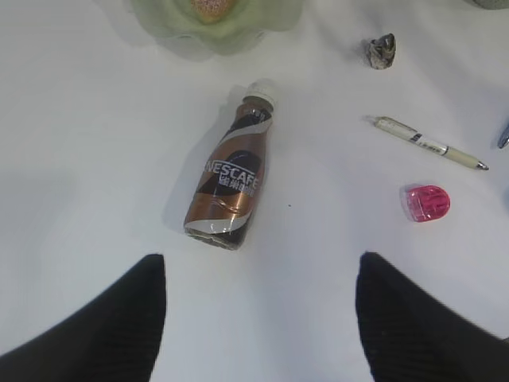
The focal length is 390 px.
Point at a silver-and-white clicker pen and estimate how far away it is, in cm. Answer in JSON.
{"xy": [386, 123], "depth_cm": 43.7}
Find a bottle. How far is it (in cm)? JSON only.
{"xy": [227, 195], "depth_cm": 34.5}
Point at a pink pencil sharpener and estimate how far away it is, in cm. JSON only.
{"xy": [428, 203], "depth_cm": 41.8}
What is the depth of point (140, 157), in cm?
40.1
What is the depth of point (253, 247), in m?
0.399
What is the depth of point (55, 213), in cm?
37.9
